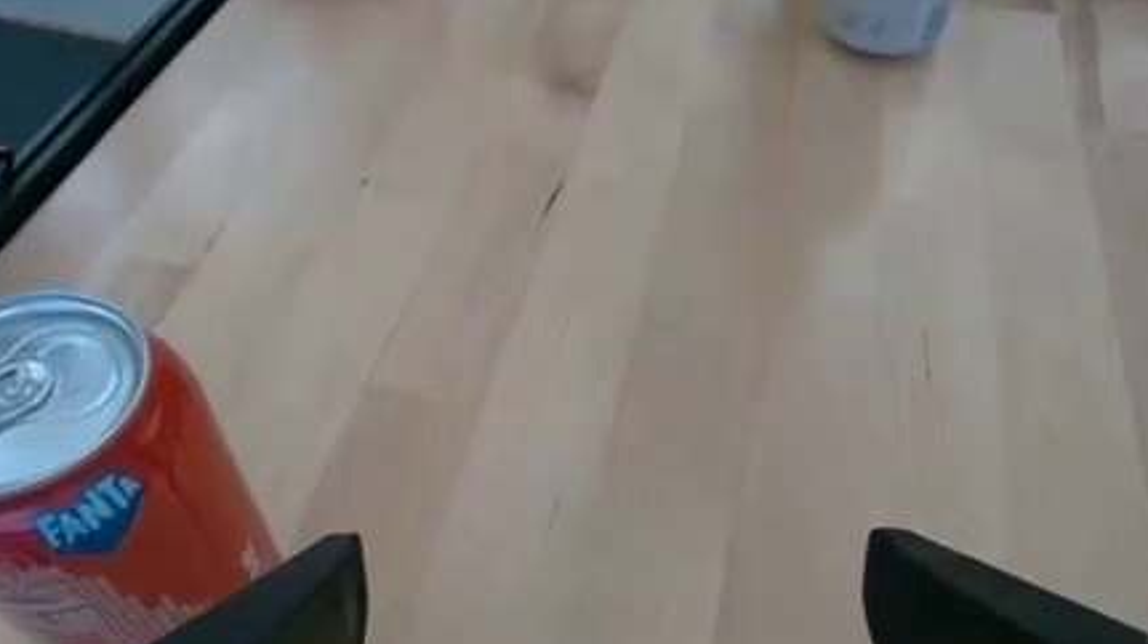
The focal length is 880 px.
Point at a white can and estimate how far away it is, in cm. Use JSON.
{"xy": [861, 9], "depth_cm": 44.9}
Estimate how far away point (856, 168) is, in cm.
40.5
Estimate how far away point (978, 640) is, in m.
0.085
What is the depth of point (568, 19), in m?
0.491
